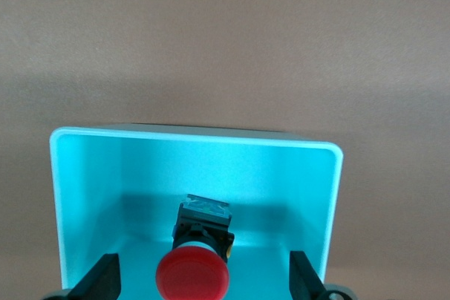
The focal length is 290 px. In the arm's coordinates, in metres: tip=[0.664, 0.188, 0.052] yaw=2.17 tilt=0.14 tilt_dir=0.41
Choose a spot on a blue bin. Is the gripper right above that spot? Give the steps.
Blue bin: at (330, 192)
Where the gripper would land: (206, 259)
Gap right in the image ~ 0.065 m
Gap up in the image ~ 0.043 m
Image right, in the arm's axes = (cos(yaw), sin(yaw)) = (cos(2.17), sin(2.17)) = (-0.564, 0.826)
Image up, in the arm's axes = (-sin(yaw), cos(yaw)) = (-0.826, -0.564)
Move = gap right * image right + gap up * image up = 0.065 * (-0.564, 0.826) + 0.043 * (-0.826, -0.564) = (-0.072, 0.029) m
New position = tip + move = (0.664, 0.188) + (-0.072, 0.029) = (0.592, 0.217) m
Distance to move = sqrt((-0.072)**2 + 0.029**2) = 0.078 m
Lined up (within 0.02 m)? 0.078 >= 0.02, so no
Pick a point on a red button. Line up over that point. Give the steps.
Red button: at (196, 262)
Where the gripper would land: (206, 259)
Gap right in the image ~ -0.003 m
Gap up in the image ~ 0.012 m
Image right, in the arm's axes = (cos(yaw), sin(yaw)) = (cos(2.17), sin(2.17)) = (-0.564, 0.826)
Image up, in the arm's axes = (-sin(yaw), cos(yaw)) = (-0.826, -0.564)
Move = gap right * image right + gap up * image up = -0.003 * (-0.564, 0.826) + 0.012 * (-0.826, -0.564) = (-0.008, -0.009) m
New position = tip + move = (0.664, 0.188) + (-0.008, -0.009) = (0.656, 0.179) m
Distance to move = sqrt((-0.008)**2 + (-0.009)**2) = 0.012 m
Lined up already (within 0.02 m)? 0.012 < 0.02, so yes
